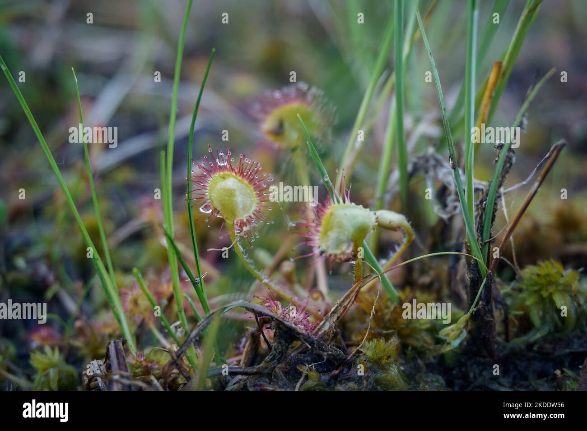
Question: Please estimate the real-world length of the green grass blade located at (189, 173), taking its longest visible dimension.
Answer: about 3.5 cm

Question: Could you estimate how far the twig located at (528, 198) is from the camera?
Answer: about 8.4 cm

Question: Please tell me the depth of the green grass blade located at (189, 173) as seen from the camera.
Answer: about 8.5 cm

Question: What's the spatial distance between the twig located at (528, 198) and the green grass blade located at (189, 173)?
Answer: about 4.9 cm

